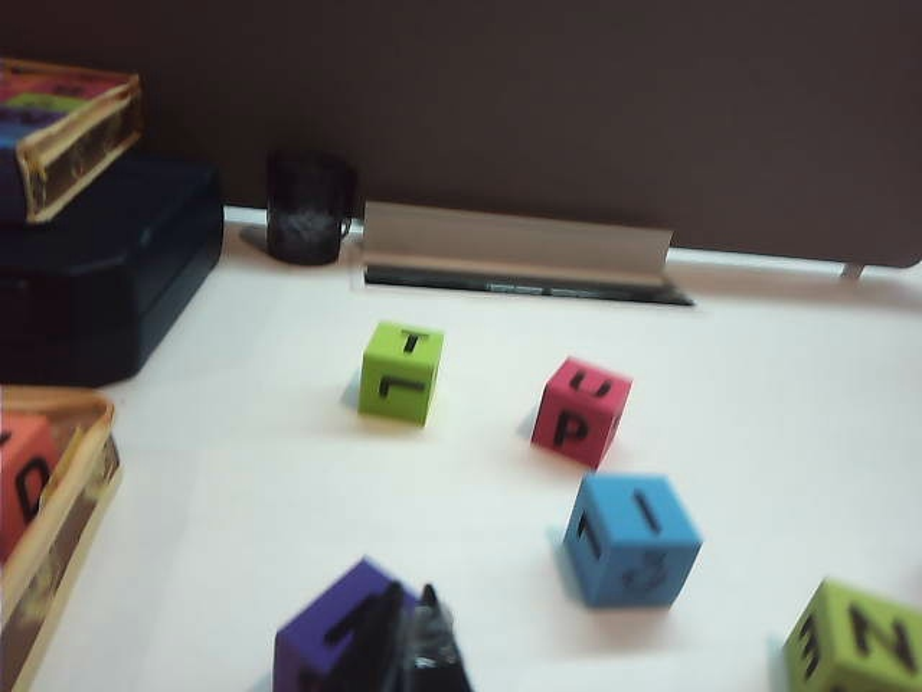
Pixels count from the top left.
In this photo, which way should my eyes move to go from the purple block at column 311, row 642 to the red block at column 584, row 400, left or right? right
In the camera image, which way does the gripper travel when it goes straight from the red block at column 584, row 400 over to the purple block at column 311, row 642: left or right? left
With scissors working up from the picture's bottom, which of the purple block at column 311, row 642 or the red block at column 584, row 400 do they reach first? the purple block
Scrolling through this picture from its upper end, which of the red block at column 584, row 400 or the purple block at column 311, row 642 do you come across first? the red block
